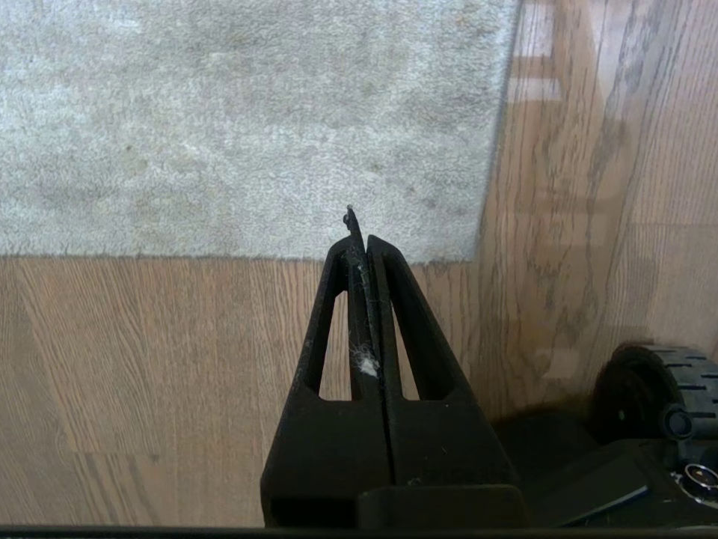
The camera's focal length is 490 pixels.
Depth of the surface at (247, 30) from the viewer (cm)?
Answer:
Around 40.5 centimeters.
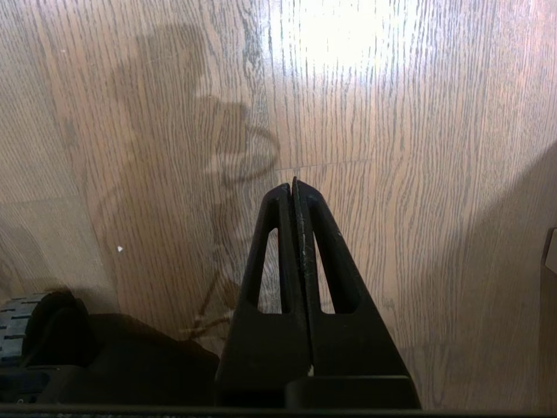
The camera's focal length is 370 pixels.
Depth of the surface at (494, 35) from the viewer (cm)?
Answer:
Around 41.9 centimeters.
